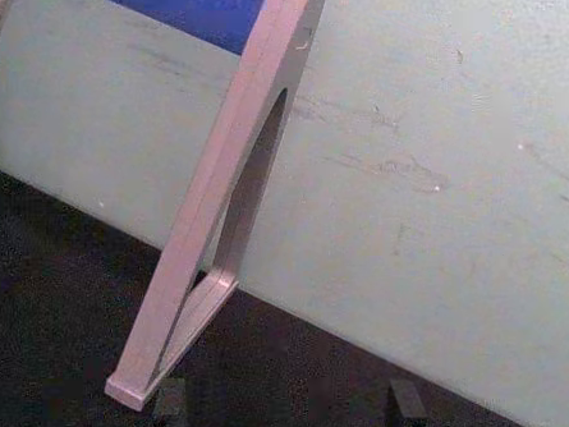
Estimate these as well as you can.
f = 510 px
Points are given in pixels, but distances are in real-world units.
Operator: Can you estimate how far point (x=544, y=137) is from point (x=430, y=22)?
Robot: 4.5 in
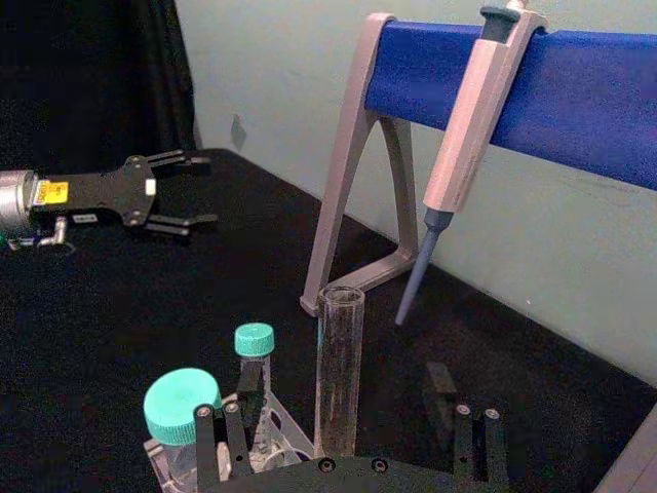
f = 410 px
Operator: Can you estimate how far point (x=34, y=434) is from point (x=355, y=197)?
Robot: 17.4 in
